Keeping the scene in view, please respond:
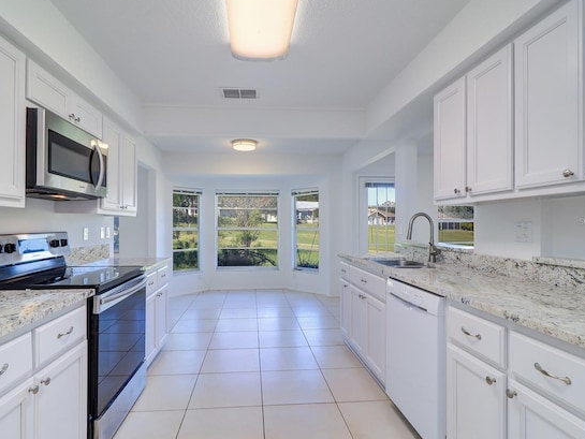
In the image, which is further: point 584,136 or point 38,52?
point 38,52

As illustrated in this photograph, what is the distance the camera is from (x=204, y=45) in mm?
2346

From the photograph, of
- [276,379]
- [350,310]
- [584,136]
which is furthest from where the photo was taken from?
[350,310]

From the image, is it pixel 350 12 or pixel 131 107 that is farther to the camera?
pixel 131 107

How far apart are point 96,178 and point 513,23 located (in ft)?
9.06

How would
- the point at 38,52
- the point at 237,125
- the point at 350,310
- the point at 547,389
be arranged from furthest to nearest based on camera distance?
the point at 237,125 > the point at 350,310 > the point at 38,52 > the point at 547,389

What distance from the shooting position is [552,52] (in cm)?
149

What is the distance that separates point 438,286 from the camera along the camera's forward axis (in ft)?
5.35

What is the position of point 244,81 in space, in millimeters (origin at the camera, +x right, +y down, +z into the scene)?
(-479, -1349, 2930)

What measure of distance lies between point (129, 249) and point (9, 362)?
391 cm

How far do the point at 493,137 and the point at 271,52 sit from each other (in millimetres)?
1572

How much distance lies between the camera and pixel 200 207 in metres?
5.51

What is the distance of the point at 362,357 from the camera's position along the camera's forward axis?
2.63m

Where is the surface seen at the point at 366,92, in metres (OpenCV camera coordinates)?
(0.78, -1.35, 3.28)

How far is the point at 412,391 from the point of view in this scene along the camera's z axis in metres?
1.80

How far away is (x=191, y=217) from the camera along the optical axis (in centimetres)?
544

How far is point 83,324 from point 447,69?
2.77 meters

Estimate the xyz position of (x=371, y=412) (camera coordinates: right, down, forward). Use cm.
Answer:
(53, 130, 207)

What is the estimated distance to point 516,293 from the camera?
1505mm

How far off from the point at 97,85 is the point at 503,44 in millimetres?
2854

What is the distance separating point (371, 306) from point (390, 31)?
2059 millimetres

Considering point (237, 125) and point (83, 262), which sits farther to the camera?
point (237, 125)

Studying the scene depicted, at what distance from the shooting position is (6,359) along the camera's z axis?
40.2 inches
